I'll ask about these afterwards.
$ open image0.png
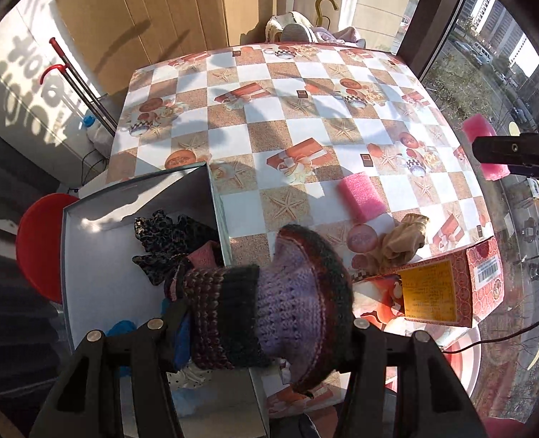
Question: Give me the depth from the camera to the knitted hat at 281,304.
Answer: about 7.6 centimetres

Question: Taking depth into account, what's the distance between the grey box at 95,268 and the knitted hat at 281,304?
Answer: about 29.7 centimetres

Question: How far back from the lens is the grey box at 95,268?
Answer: about 23.3 centimetres

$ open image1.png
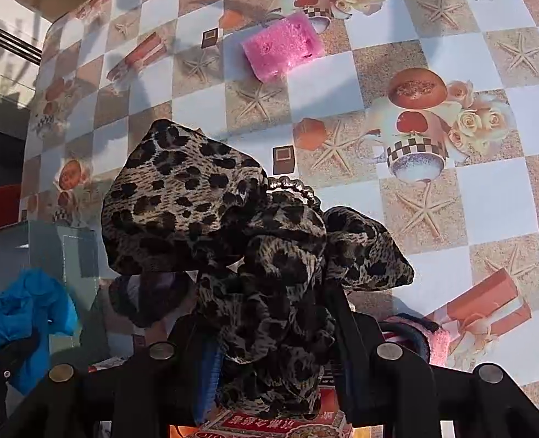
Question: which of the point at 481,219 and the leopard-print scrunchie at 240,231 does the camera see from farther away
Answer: the point at 481,219

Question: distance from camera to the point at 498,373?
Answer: about 6.4 centimetres

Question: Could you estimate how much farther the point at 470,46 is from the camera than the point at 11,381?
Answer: about 8.8 centimetres

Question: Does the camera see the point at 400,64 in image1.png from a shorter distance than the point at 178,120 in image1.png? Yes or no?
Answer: yes

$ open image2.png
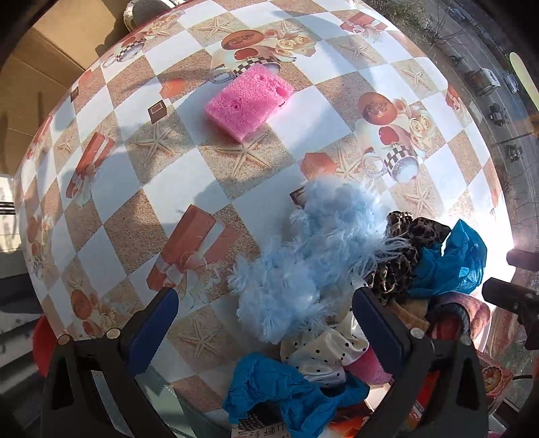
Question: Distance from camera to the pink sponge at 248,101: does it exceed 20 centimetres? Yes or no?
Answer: no

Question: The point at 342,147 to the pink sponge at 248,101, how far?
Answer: about 9.3 centimetres

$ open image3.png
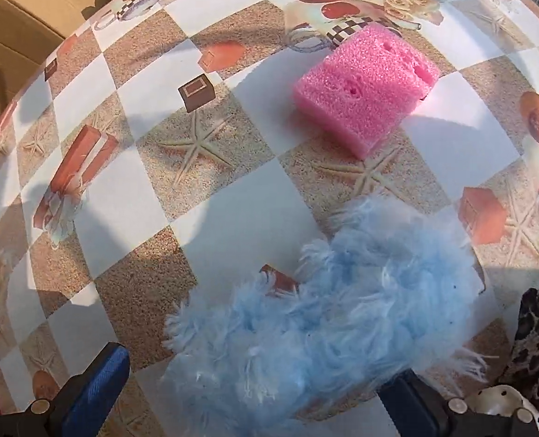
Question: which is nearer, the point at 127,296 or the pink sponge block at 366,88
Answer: the pink sponge block at 366,88

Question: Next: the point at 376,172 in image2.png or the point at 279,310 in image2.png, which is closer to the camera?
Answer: the point at 279,310 in image2.png

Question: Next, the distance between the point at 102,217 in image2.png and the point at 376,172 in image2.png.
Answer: about 28.3 centimetres

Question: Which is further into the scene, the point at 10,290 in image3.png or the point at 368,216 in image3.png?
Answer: the point at 10,290 in image3.png

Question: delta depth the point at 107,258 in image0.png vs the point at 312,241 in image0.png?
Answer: about 17.5 centimetres

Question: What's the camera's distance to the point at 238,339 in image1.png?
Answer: about 8.9 centimetres

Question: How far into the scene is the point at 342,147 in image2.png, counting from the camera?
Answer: about 16.9 centimetres

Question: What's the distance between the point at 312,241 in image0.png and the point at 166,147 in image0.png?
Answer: about 33.2 centimetres

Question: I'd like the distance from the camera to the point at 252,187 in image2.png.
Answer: about 17.1 centimetres

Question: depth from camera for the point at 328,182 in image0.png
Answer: about 31.7 centimetres

